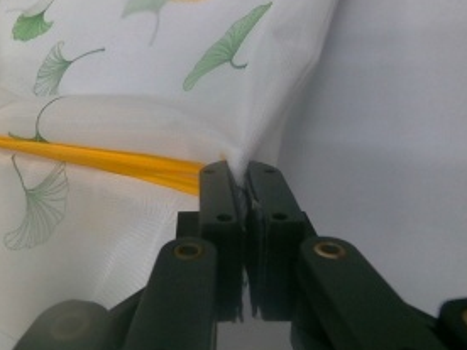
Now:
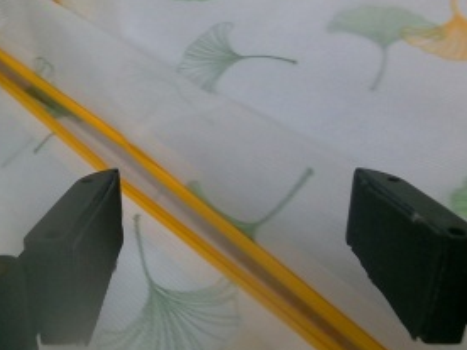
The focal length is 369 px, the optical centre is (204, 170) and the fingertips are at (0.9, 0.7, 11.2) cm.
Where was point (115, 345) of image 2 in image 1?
[16, 238]
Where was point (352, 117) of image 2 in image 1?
[139, 68]
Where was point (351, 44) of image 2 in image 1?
[137, 20]
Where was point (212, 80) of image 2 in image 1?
[55, 86]
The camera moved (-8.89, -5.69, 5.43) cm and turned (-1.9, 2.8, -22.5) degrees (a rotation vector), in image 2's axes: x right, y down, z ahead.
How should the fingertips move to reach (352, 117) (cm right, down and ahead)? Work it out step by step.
Same point in image 1: (139, 68)
Lens distortion: small
Without the rotation = (139, 68) rotated by (1.9, -2.8, 22.5) degrees = (167, 33)
Shift in x = 167 − 352 = -185 px
Pixels from centre = 167 − 204 = -37 px
Depth = (focal length × move right − pixels from centre × move ahead) ÷ shift = (369 × (-8.89) − (-37) × 5.43) ÷ (-185) = (-3280.41 − (-200.91)) ÷ (-185) = -3079.5 ÷ (-185) = 16.6 cm
Right of the camera = (x − centre x) × depth ÷ focal length = (352 − 204) × 16.6 ÷ 369 = 6.7 cm
Down from the camera = (y − centre y) × depth ÷ focal length = (117 − 170) × 16.6 ÷ 369 = -2.4 cm
Offset = (right, down, depth) − fingertips = (6.7, -2.4, 16.6) − (0.9, 0.7, 11.2) = (5.8, -3.1, 5.4) cm
Between the fingers? no
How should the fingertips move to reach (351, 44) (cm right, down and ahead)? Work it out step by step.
Same point in image 1: (137, 20)
Lens distortion: small
Without the rotation = (137, 20) rotated by (1.9, -2.8, 22.5) degrees = (184, -13)
Shift in x = 184 − 351 = -167 px
Pixels from centre = 184 − 204 = -20 px
Depth = (focal length × move right − pixels from centre × move ahead) ÷ shift = (369 × (-8.89) − (-20) × 5.43) ÷ (-167) = (-3280.41 − (-108.6)) ÷ (-167) = -3171.81 ÷ (-167) = 19.0 cm
Right of the camera = (x − centre x) × depth ÷ focal length = (351 − 204) × 19.0 ÷ 369 = 7.6 cm
Down from the camera = (y − centre y) × depth ÷ focal length = (44 − 170) × 19.0 ÷ 369 = -6.5 cm
Offset = (right, down, depth) − fingertips = (7.6, -6.5, 19.0) − (0.9, 0.7, 11.2) = (6.7, -7.2, 7.8) cm
Between the fingers? no
